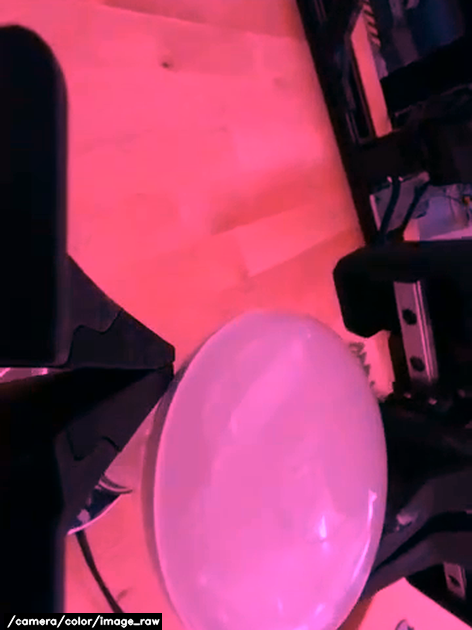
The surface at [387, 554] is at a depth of 15.1 centimetres.
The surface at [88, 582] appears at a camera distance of 24.6 centimetres.
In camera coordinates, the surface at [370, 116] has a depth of 53.9 centimetres.
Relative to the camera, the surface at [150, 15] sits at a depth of 33.6 centimetres.
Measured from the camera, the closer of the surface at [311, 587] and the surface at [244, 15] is the surface at [311, 587].
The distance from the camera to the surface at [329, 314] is 47.5 centimetres.
